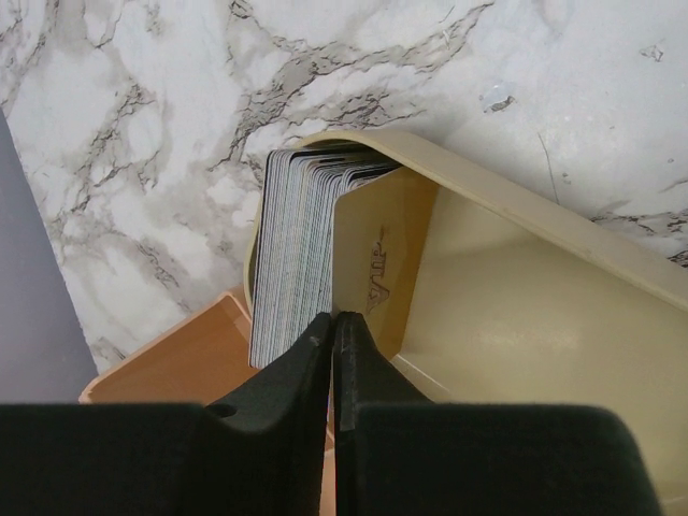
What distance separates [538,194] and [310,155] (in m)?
0.082

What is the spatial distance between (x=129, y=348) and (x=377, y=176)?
0.915 ft

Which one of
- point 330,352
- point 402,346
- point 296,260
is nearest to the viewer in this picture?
point 330,352

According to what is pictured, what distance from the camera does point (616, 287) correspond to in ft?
0.504

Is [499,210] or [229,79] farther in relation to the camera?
[229,79]

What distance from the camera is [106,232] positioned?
0.323 metres

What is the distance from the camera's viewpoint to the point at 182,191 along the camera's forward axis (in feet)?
0.881

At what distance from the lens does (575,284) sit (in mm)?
160

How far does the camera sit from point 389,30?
0.178 m

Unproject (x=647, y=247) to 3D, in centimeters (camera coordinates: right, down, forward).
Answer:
(10.0, -0.3, 14.9)

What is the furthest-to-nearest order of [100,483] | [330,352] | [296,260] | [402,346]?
[402,346] → [296,260] → [330,352] → [100,483]

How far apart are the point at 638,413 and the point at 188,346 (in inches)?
7.41

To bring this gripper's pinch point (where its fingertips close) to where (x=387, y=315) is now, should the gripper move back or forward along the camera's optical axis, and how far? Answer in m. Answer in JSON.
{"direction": "forward", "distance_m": 0.035}

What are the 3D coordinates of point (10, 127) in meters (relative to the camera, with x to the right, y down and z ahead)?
(-0.252, -0.099, 0.358)

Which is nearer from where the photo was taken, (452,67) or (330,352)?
(330,352)

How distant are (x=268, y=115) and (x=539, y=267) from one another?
139 mm

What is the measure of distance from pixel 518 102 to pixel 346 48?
74mm

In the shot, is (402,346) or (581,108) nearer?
(581,108)

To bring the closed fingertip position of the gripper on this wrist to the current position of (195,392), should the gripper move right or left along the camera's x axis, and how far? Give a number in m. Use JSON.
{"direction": "left", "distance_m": 0.071}

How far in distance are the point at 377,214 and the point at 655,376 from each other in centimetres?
11.0

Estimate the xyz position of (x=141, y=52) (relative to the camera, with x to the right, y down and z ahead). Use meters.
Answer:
(-0.110, -0.112, 0.258)

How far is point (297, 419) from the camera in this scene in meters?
0.068

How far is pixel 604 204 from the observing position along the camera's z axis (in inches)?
6.02

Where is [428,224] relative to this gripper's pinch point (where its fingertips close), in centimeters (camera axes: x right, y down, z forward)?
(3.6, -3.4, 3.4)

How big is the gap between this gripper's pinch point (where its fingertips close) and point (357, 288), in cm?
1.5

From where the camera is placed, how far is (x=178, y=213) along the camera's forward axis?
0.903 feet

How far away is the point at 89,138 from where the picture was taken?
0.305 metres
